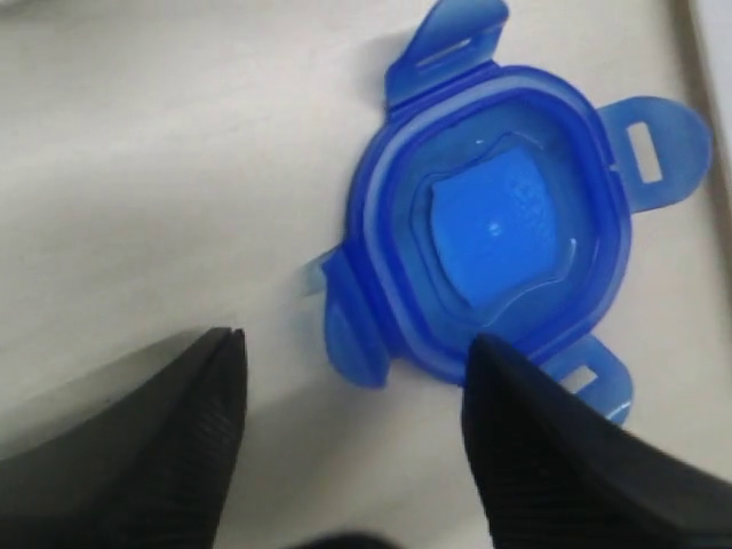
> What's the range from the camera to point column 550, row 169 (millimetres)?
About 160 millimetres from the camera.
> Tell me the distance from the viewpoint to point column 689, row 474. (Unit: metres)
Approximately 0.072 metres.
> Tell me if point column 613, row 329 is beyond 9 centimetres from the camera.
Yes
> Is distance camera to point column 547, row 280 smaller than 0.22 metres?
Yes
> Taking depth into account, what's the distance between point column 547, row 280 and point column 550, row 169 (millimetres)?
Approximately 32 millimetres.
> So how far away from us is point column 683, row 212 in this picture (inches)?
Depth: 7.1 inches.
